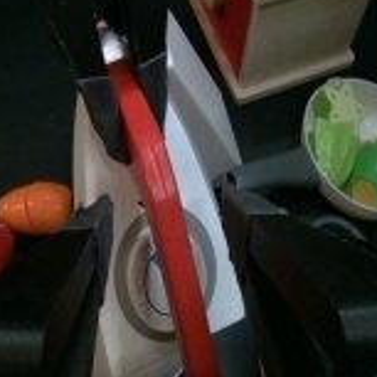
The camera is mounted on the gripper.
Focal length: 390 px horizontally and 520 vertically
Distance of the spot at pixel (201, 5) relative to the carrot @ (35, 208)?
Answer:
Roughly 30.9 cm in a straight line.
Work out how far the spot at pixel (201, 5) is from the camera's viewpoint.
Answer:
The depth is 52.2 cm.
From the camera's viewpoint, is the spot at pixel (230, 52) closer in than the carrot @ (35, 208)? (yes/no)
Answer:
No
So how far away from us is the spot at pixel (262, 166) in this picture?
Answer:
38.4 cm.
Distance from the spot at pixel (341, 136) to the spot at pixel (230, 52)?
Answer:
Around 14.6 cm, point to point.
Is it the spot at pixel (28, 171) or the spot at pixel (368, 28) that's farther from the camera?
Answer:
The spot at pixel (368, 28), it's more distant.
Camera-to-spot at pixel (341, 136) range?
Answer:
The camera is 40.2 cm from the spot at pixel (341, 136).
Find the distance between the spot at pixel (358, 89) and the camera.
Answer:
It's roughly 45.0 cm from the lens.
